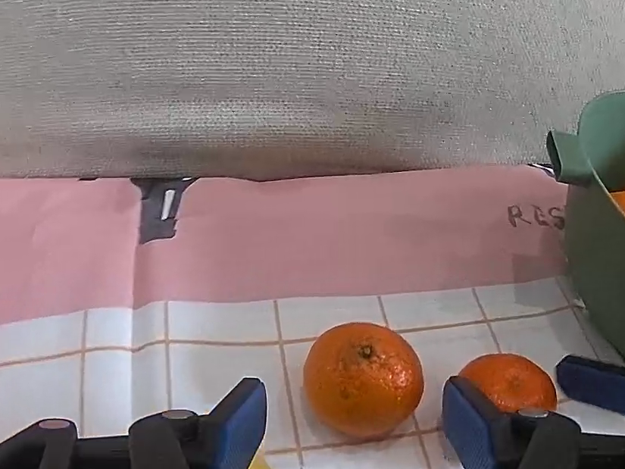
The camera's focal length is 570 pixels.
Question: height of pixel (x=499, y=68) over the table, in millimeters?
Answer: roughly 51 mm

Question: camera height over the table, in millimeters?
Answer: roughly 205 mm

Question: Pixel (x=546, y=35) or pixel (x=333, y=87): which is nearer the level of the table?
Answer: pixel (x=333, y=87)

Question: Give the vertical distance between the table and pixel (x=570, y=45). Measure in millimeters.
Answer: roughly 73 mm

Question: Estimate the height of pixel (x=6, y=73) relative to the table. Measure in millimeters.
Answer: roughly 43 mm

